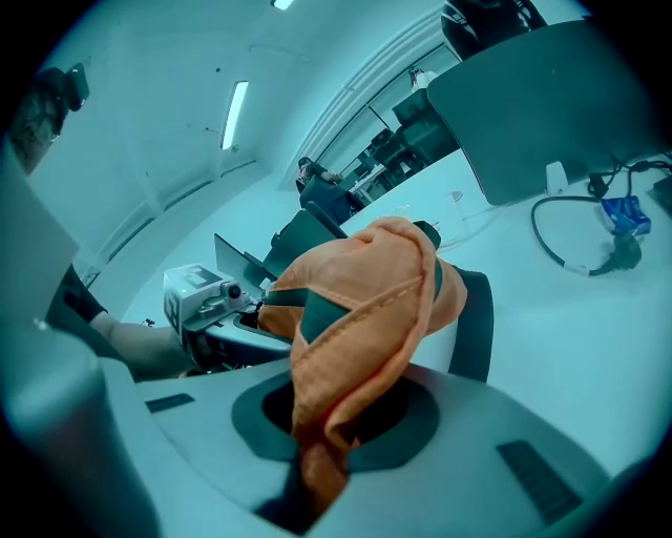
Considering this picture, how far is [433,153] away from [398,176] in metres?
1.491

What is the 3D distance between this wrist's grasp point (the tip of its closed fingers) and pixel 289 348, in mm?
45

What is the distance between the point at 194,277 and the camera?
16.3 centimetres

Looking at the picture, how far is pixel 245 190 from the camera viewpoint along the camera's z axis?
290.0 centimetres

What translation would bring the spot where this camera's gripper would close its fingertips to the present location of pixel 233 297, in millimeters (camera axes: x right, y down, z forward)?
(-130, -18, 79)

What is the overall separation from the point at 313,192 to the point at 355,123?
256.3 centimetres

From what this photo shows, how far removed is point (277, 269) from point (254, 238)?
2.439 m

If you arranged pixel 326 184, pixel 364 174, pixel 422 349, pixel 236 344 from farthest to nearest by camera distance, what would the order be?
pixel 364 174, pixel 326 184, pixel 422 349, pixel 236 344

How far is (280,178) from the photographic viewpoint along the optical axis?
3.255 meters

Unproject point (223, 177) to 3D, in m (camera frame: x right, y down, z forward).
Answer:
(-2.494, -2.052, 2.708)

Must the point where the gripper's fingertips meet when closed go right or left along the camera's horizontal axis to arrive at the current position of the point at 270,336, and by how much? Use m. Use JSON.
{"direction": "left", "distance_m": 0.059}

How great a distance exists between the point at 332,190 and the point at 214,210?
2.783 meters

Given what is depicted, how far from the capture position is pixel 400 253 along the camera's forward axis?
2.93 inches

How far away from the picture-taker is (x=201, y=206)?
2.370m

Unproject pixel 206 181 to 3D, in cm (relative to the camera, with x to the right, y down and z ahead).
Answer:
(-276.0, -189.3, 249.8)

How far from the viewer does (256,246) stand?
2.774m

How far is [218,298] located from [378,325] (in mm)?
200

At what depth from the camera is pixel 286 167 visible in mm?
3083

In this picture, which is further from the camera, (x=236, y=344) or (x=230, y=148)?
(x=230, y=148)

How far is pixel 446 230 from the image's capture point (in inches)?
11.74

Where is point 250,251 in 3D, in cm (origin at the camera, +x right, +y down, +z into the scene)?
(-160.9, -36.5, 269.2)

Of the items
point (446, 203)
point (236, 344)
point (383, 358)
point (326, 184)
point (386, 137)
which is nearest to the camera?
point (383, 358)

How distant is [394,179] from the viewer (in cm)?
222.5

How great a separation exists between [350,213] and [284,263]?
683 millimetres

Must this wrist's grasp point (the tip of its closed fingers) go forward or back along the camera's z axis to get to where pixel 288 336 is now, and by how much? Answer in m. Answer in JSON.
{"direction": "forward", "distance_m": 0.043}

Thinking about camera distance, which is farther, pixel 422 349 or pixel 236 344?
pixel 422 349
